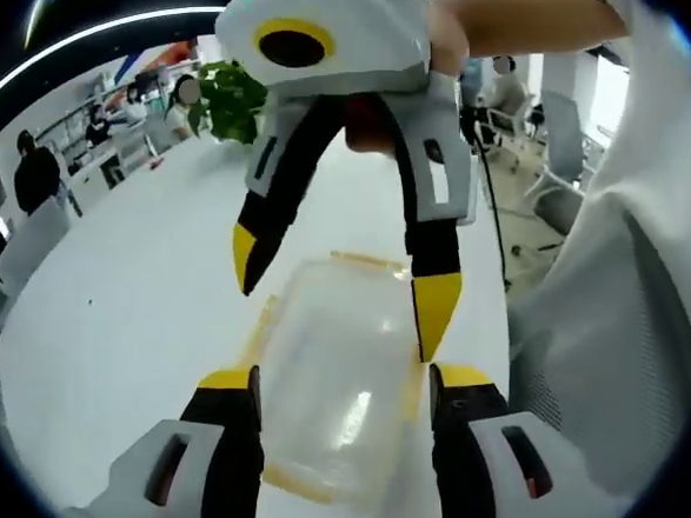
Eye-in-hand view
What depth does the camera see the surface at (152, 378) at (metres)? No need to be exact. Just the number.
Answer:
0.19
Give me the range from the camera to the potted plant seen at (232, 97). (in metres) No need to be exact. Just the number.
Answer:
0.45
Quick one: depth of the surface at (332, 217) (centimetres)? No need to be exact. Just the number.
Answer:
37
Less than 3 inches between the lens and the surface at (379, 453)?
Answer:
No
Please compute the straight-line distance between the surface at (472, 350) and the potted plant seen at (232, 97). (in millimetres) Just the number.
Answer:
649
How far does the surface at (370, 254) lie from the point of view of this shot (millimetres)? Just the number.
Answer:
311
